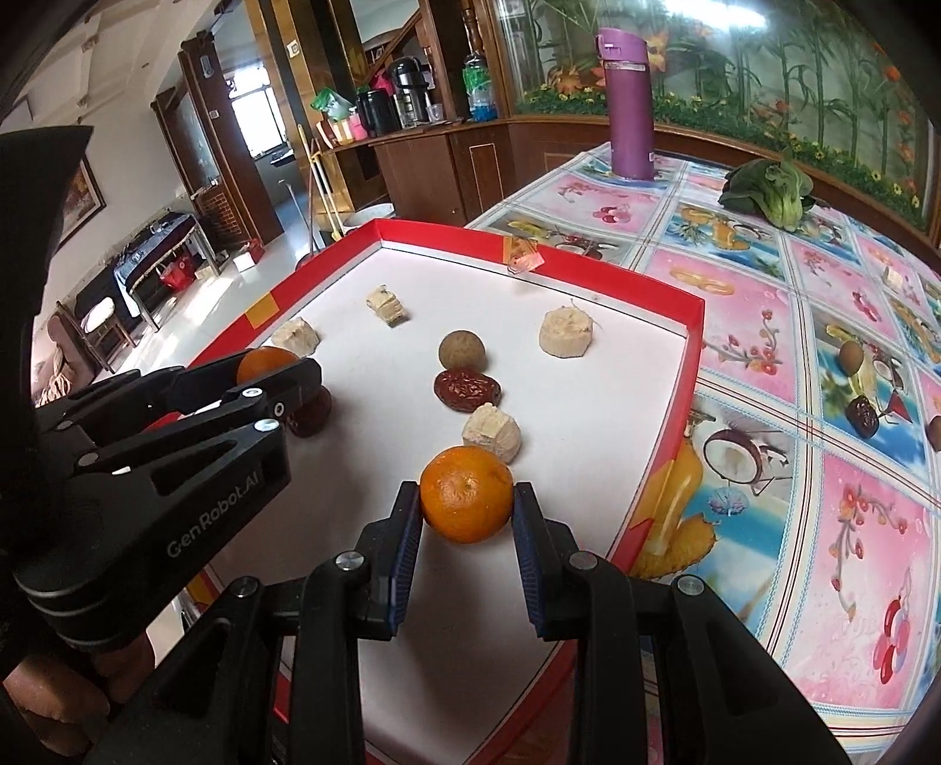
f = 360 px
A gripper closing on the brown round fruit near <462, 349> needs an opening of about 2.2 centimeters.
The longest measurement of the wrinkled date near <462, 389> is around 3.1 centimeters.
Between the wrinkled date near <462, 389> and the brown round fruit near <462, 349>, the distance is 2.1 centimeters.
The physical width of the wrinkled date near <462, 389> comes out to 1.9 centimeters.
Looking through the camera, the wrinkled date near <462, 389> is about 16.2 centimeters away.
